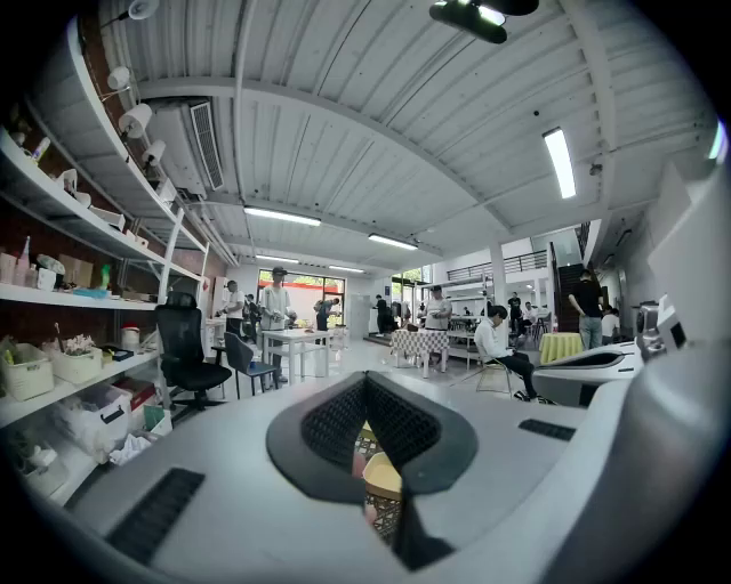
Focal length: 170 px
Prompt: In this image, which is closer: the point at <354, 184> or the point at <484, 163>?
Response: point at <484, 163>

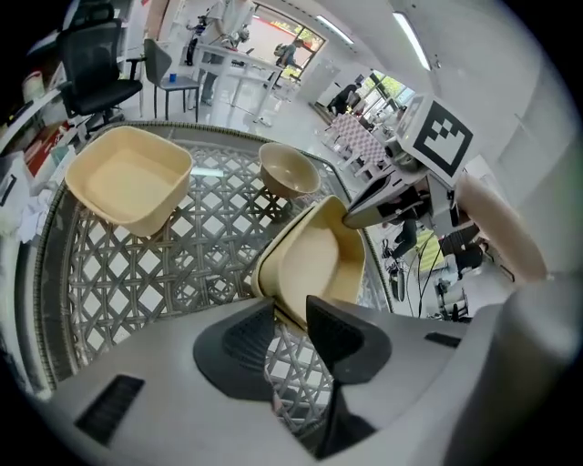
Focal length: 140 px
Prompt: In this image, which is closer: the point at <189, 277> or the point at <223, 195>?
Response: point at <189, 277>

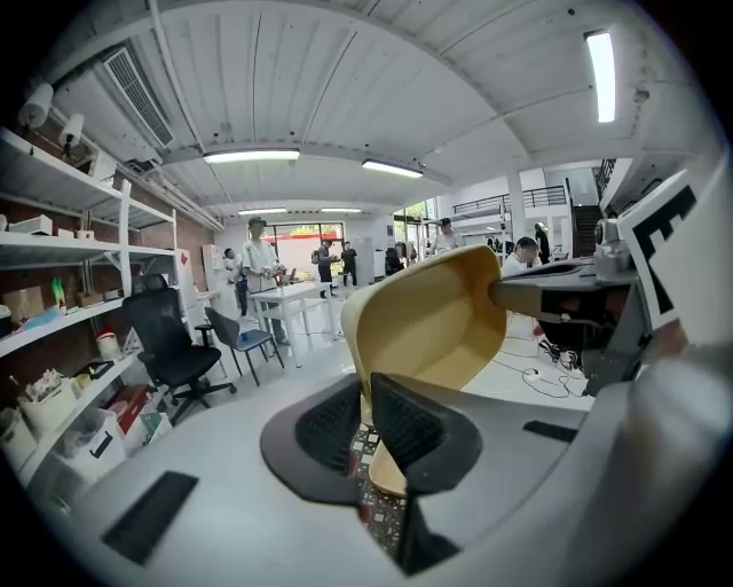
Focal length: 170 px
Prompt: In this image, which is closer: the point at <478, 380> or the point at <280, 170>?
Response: point at <478, 380>

